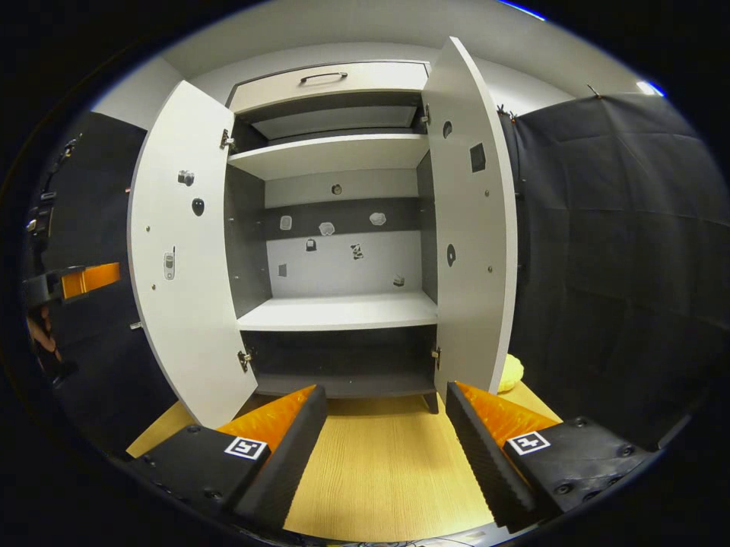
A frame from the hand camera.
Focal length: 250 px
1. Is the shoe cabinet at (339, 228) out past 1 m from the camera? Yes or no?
No.
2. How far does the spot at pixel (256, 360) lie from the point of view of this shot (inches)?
About 22.8 in.
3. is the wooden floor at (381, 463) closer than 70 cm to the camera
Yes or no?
Yes.
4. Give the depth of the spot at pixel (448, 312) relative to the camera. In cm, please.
About 42.8 cm.
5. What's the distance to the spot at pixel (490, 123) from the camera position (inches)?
About 7.5 in.
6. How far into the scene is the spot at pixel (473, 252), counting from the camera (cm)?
About 30.2 cm.
